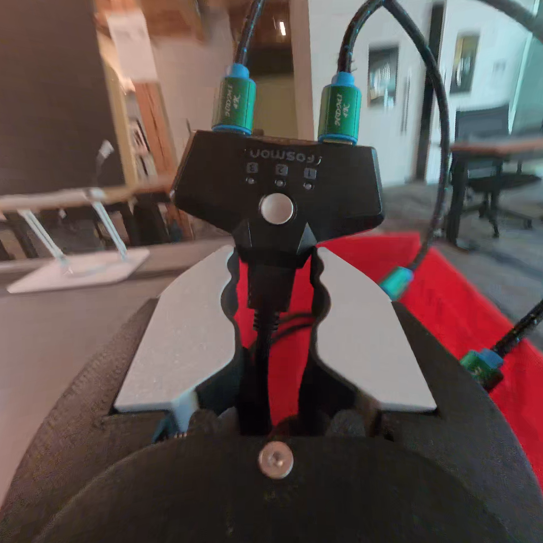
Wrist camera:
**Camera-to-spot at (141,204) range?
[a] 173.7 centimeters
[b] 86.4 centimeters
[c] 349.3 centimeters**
a

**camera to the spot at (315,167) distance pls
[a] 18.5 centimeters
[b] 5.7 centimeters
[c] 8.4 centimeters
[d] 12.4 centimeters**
d

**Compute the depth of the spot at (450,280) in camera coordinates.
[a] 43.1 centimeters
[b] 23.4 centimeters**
b

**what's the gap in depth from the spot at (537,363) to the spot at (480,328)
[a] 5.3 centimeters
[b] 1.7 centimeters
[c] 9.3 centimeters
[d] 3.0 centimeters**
a

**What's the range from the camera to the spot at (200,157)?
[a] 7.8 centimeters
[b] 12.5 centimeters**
b

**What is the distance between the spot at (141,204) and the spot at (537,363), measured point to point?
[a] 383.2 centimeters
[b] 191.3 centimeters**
b

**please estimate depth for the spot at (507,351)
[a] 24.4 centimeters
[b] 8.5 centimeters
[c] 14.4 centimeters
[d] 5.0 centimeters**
c

